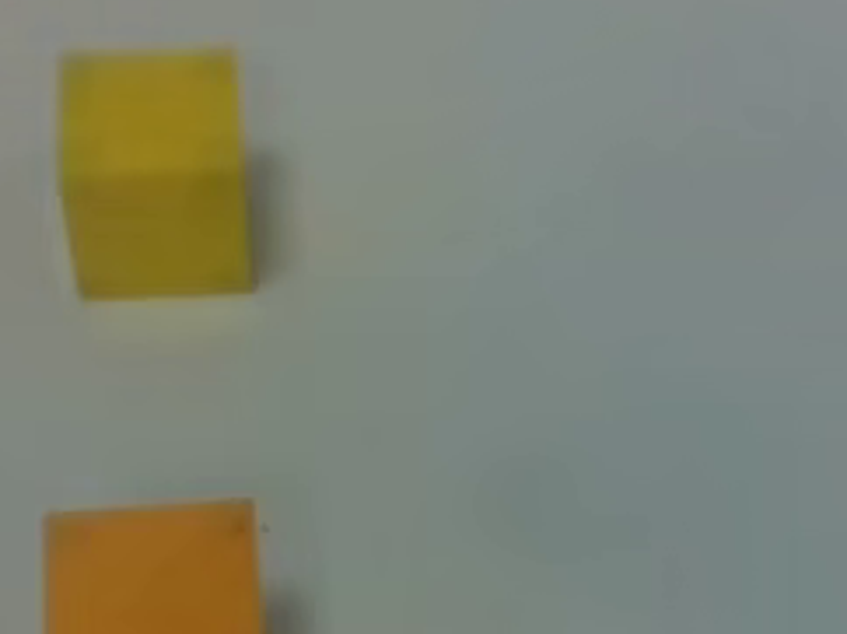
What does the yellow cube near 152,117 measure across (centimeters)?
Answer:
roughly 3.9 centimeters
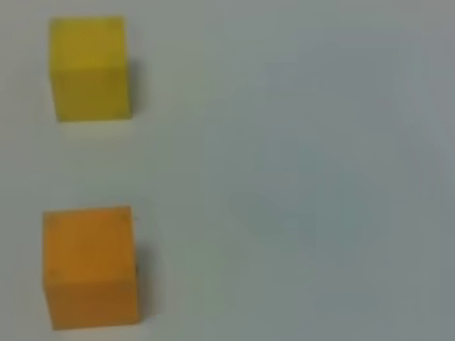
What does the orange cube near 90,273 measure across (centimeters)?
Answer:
roughly 3.9 centimeters
